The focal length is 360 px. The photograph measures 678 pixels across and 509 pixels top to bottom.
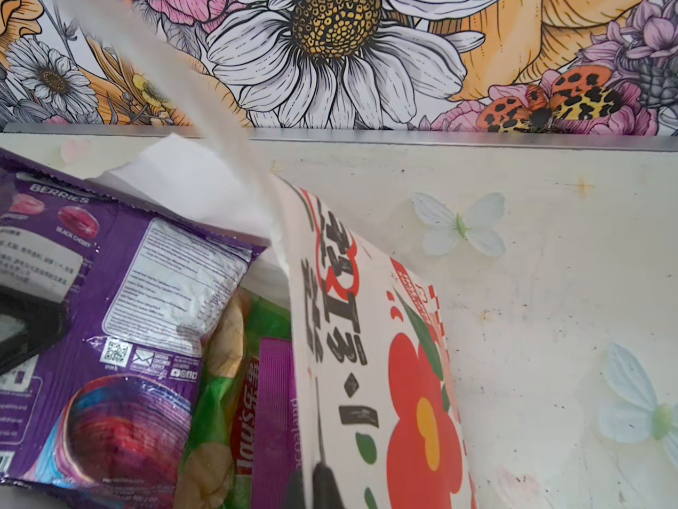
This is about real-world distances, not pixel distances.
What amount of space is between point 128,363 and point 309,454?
11.8 cm

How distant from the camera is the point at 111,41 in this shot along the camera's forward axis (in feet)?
1.57

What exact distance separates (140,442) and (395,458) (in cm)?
11.3

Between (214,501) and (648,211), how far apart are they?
1.631ft

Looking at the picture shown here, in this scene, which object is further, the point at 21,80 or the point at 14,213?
the point at 21,80

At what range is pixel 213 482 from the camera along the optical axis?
7.34 inches

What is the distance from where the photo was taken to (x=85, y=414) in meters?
0.14

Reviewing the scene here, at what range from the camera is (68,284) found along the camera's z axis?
151 mm

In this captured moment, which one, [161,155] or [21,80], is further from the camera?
[21,80]

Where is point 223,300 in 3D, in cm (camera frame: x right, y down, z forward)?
(-6.3, 2.4, 18.8)

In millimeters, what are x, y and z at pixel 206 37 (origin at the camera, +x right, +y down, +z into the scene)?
(-167, -249, 453)

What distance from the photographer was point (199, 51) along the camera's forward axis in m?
0.47

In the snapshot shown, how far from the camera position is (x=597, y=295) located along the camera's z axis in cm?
38.1

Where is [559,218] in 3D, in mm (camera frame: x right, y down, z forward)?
(244, -35, 425)

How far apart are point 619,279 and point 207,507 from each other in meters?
0.42

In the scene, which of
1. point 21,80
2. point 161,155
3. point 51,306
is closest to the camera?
point 51,306

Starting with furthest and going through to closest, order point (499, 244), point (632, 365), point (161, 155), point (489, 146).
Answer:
point (489, 146), point (499, 244), point (632, 365), point (161, 155)

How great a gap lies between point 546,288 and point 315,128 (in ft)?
1.19

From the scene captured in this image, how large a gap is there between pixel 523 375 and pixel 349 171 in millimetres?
296

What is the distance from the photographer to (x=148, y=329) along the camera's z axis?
0.17 meters

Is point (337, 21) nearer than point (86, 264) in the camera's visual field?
No

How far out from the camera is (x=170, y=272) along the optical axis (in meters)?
0.17

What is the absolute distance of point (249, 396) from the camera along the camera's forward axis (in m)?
0.20
